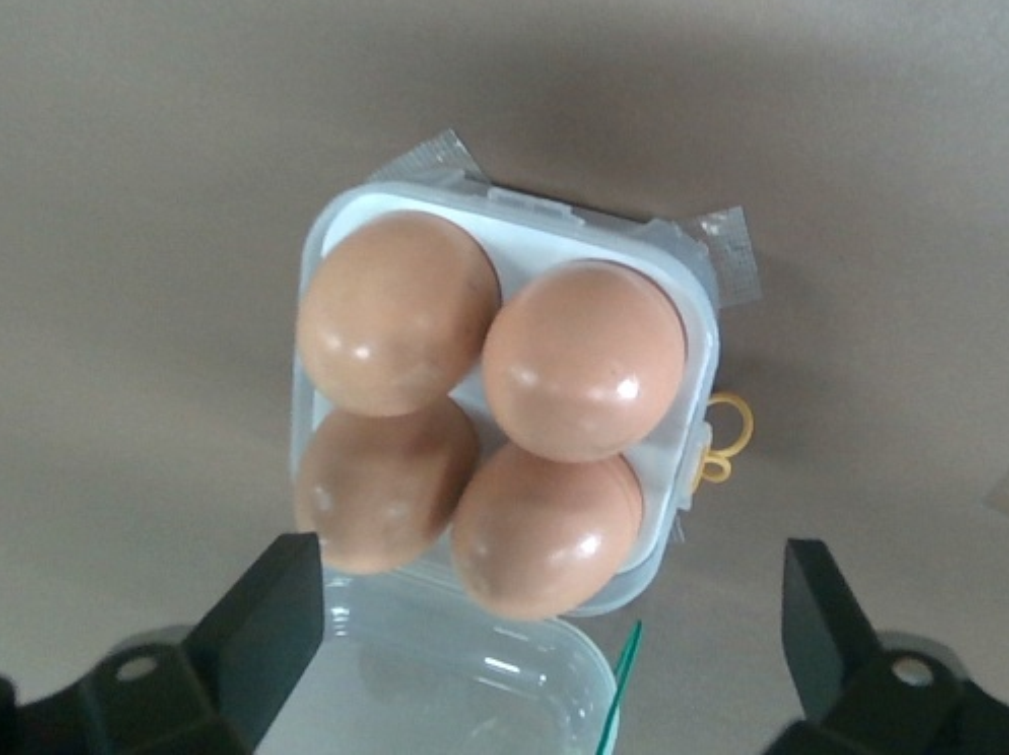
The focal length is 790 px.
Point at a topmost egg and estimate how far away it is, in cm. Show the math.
Position in the image: (398, 307)
Endpoints: (320, 391), (472, 239)
Span in the image = sqrt((472 - 320)**2 + (391 - 239)**2) = 215 px
Real span ~ 4.7 cm
Distance from the camera = focal length * real span / span in the image = 790 * 4.7 / 215 = 17.3 cm
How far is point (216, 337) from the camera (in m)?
0.246
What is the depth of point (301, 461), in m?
0.190
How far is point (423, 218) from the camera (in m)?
0.181
